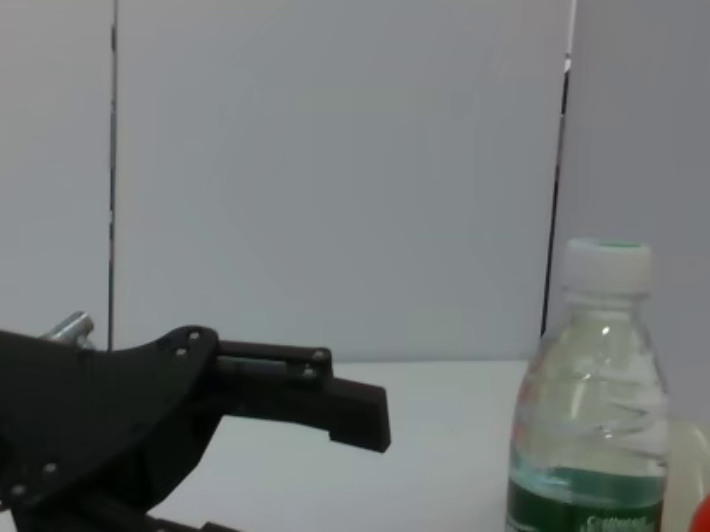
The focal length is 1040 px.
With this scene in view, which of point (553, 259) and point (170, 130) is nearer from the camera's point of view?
point (170, 130)

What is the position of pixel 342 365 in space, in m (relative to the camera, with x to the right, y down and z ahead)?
(-0.011, 0.088, 0.925)

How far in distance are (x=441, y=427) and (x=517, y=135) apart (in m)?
0.306

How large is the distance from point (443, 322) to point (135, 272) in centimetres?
28.3

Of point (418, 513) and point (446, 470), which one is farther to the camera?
point (446, 470)

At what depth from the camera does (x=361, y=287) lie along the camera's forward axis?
3.038ft

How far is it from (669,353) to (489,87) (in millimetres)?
278

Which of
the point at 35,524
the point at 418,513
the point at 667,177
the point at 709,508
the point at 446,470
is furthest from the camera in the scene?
the point at 667,177

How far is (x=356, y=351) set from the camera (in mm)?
936

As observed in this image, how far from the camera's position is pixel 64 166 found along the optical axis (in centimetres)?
83.1

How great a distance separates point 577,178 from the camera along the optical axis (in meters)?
0.936

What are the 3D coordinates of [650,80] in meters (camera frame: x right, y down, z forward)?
(0.230, -0.145, 0.836)

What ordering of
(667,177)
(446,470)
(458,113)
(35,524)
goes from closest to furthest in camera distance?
(35,524)
(446,470)
(667,177)
(458,113)

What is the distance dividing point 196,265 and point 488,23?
0.327 meters

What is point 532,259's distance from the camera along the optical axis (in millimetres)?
973

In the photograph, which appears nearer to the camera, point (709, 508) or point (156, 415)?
point (156, 415)

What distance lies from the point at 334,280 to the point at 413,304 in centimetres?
7.9

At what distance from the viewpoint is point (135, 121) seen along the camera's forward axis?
84.0 centimetres

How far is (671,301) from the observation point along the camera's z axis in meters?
0.816

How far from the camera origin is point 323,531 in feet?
1.839

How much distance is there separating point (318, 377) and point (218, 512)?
0.824 feet

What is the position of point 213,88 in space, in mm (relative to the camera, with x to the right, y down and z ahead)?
(-116, -145, 854)

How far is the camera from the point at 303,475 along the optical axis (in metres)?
0.645
